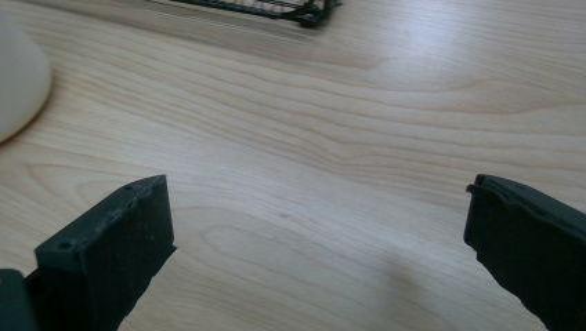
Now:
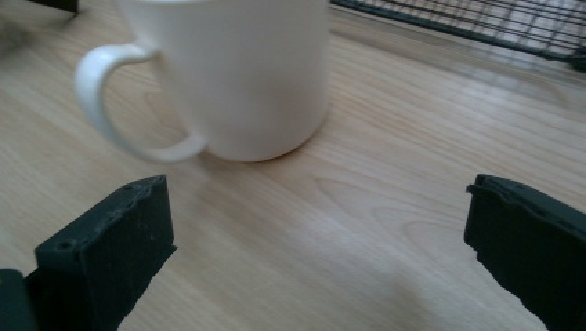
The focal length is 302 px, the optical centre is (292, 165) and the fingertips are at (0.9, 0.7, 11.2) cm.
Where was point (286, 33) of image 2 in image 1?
out of view
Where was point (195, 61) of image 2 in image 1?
out of view
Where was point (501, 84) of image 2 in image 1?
[234, 47]
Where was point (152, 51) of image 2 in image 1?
out of view
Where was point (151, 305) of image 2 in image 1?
out of view
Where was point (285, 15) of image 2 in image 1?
out of view
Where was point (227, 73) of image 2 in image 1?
out of view
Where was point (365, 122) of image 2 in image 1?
[95, 101]
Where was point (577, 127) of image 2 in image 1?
[288, 78]
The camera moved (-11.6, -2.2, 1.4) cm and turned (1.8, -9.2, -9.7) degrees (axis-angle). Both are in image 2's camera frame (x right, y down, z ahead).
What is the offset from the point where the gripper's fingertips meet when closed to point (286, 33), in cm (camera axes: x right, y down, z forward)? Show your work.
Same point in image 1: out of view, so can't triangulate
Depth ≈ 10.7 cm
Right of the camera = (x − centre x) × depth / focal length = (286 − 292) × 10.7 / 302 = -0.2 cm
Down from the camera = (y − centre y) × depth / focal length = (33 − 165) × 10.7 / 302 = -4.7 cm
Offset = (right, down, depth) − fingertips = (-0.2, -4.7, 10.7) − (0.9, 0.7, 11.2) = (-1.1, -5.4, -0.5) cm
Between the fingers? no
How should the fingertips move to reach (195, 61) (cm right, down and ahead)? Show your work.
Same point in image 1: out of view, so can't triangulate
Depth ≈ 10.4 cm
Right of the camera = (x − centre x) × depth / focal length = (195 − 292) × 10.4 / 302 = -3.3 cm
Down from the camera = (y − centre y) × depth / focal length = (61 − 165) × 10.4 / 302 = -3.6 cm
Offset = (right, down, depth) − fingertips = (-3.3, -3.6, 10.4) − (0.9, 0.7, 11.2) = (-4.2, -4.3, -0.8) cm
Between the fingers? no
